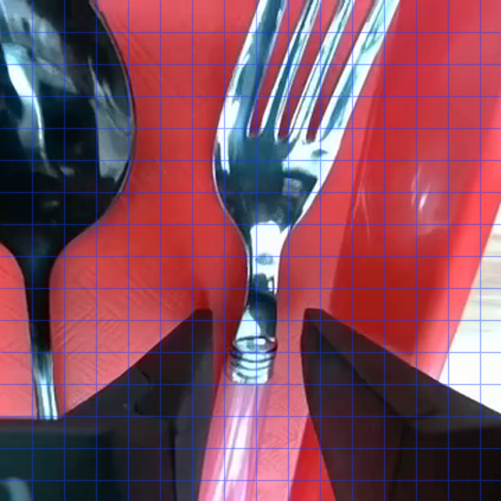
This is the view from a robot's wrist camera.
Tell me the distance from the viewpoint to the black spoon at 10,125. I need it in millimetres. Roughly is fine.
Around 79 millimetres
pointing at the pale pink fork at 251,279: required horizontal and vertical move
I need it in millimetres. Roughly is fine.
Left: 2 millimetres / up: 14 millimetres
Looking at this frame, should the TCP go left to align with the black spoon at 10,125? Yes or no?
Yes
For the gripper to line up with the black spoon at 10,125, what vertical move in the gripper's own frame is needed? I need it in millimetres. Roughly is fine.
Up: 49 millimetres
